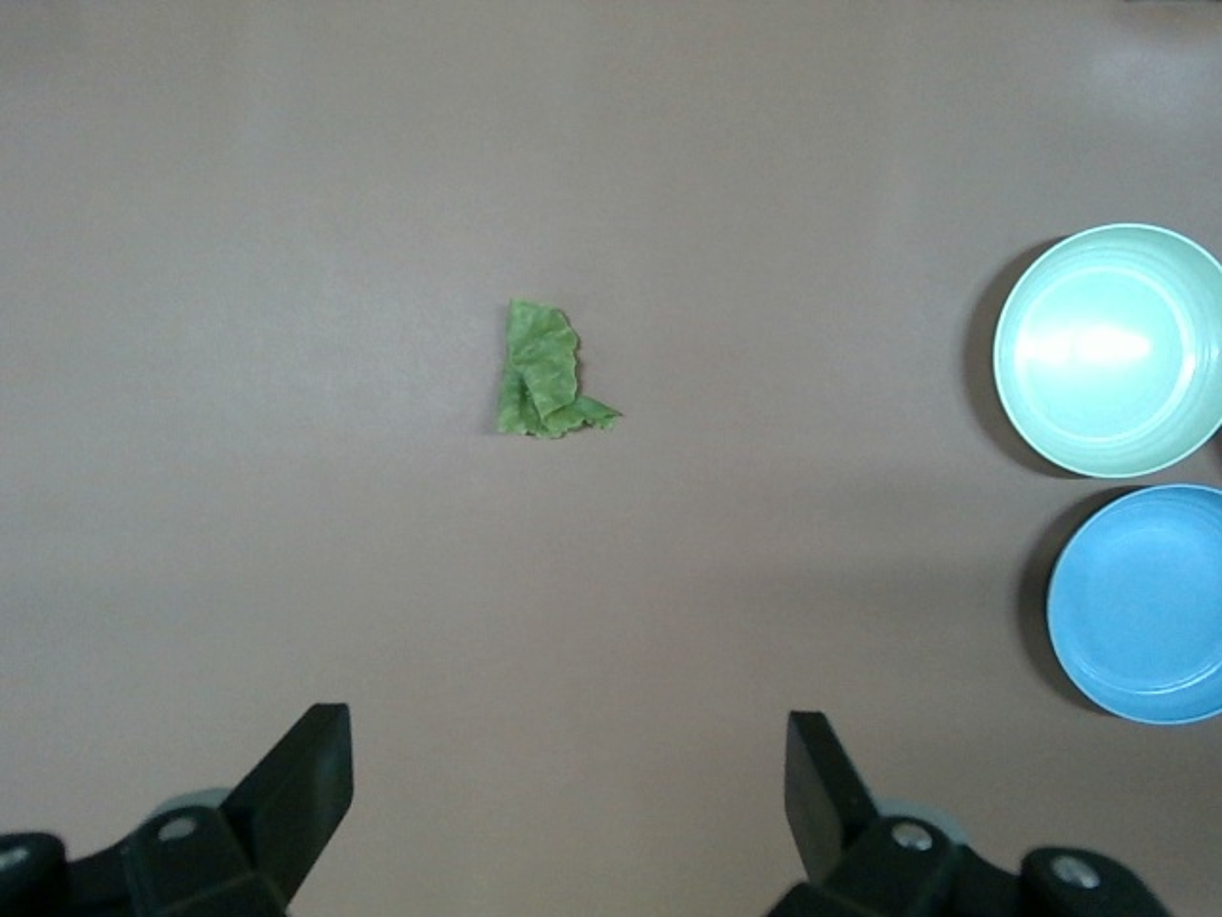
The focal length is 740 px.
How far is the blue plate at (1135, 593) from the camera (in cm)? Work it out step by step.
Actual size ≈ 18.5 cm
Edges: (1135, 491), (1135, 719)
Size in the image = 719 - 491 = 228 px
Distance = focal length · actual size / size in the image = 740 · 18.5 / 228 = 60.0 cm
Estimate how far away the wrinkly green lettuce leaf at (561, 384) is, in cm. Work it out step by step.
Actual size ≈ 9.3 cm
Edges: (556, 436), (568, 321)
Size in the image = √((568 - 556)² + (436 - 321)²) = 116 px
Distance = focal length · actual size / size in the image = 740 · 9.3 / 116 = 59.3 cm
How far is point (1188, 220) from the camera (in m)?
0.594
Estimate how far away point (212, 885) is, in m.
0.097
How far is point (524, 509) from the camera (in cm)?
61.4
